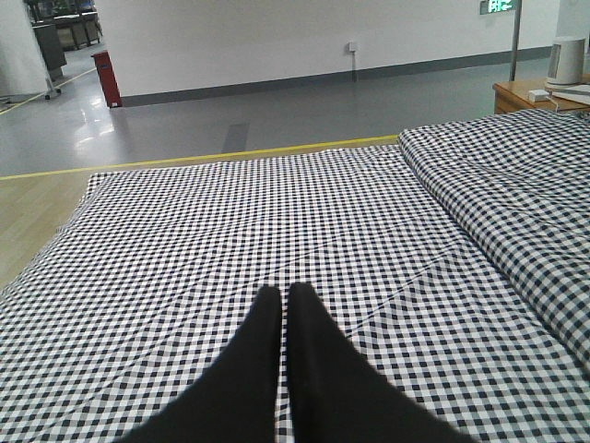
<question>Which of the point at 121,146 and the point at 553,355 is at the greater distance from the camera?
Options: the point at 553,355 | the point at 121,146</question>
<answer>the point at 121,146</answer>
<question>how much farther is the point at 443,215 compared to the point at 251,412
Options: 968 millimeters | 621 millimeters</question>
<answer>968 millimeters</answer>
<question>is the point at 248,147 further away than 1300 millimeters from cam
Options: No | Yes</question>
<answer>Yes</answer>
<question>Nearer to camera: the point at 49,171, or the point at 182,401?
Options: the point at 182,401 | the point at 49,171</question>
<answer>the point at 182,401</answer>
<question>Between the point at 182,401 and the point at 443,215, how far is it?
Options: 1760 millimeters | 1034 millimeters</question>
<answer>1034 millimeters</answer>
<question>Find the real distance, not the image one, between the point at 121,146 and the point at 251,412.
Options: 3913 millimeters | 8070 millimeters | 16645 millimeters | 34331 millimeters</question>
<answer>3913 millimeters</answer>
